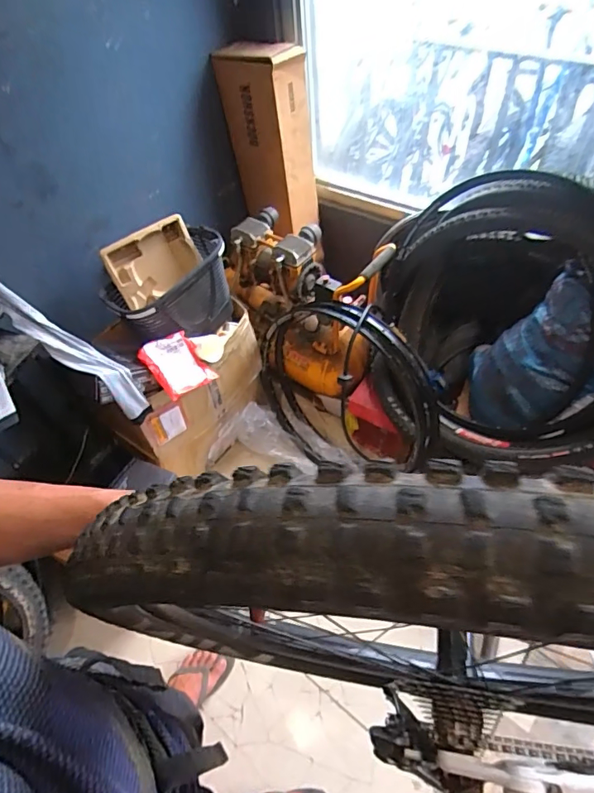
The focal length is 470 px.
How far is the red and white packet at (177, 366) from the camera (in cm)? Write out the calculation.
Edge pixels: (155, 340), (193, 390)
Real size ~ 15.8 cm
Size in the image = sqrt((193 - 155)**2 + (390 - 340)**2) = 63 px
Distance = focal length * real size / size in the image = 470 * 15.8 / 63 = 117.9 cm
